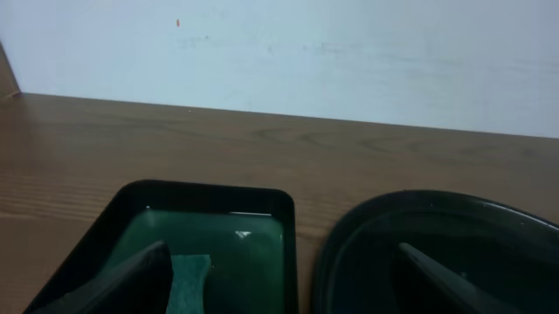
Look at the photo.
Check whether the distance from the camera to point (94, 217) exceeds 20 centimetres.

Yes.

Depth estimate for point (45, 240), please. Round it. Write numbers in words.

Twenty-eight centimetres.

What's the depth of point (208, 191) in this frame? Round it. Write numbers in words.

Thirty-two centimetres.

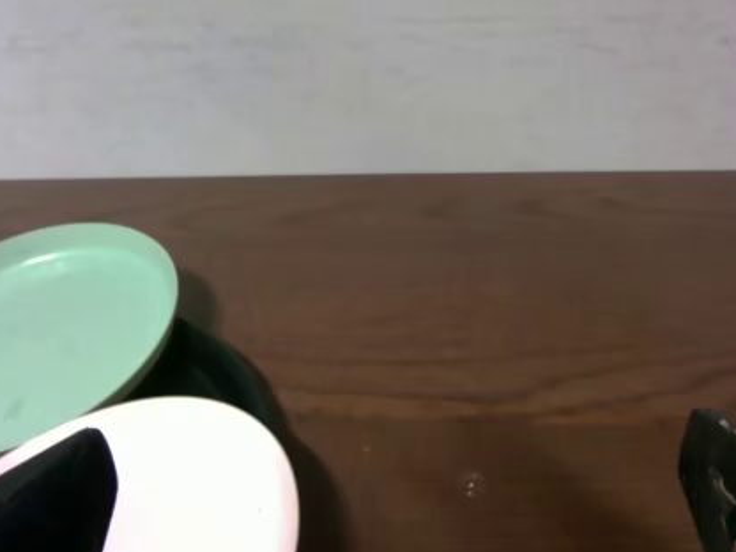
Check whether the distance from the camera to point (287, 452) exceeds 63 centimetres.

No.

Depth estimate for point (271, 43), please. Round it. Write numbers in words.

Fifty-three centimetres.

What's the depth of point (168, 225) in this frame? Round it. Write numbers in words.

Fifty-three centimetres.

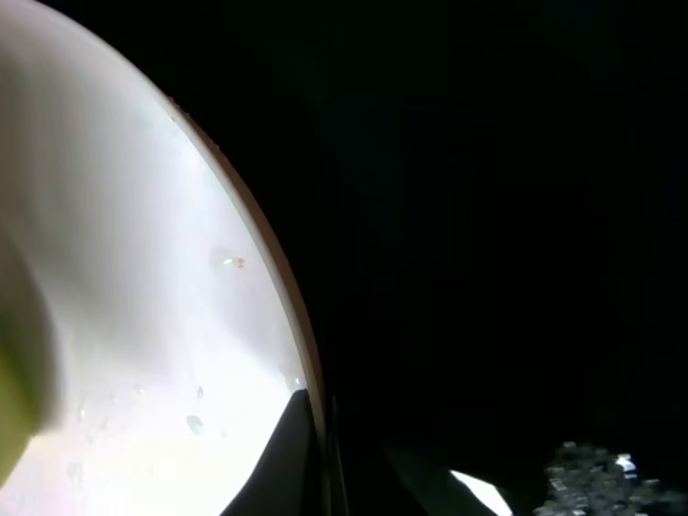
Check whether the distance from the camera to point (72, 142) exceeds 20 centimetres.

No.

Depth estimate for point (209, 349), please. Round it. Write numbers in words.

Eleven centimetres.

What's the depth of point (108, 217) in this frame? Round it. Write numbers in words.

Eleven centimetres.

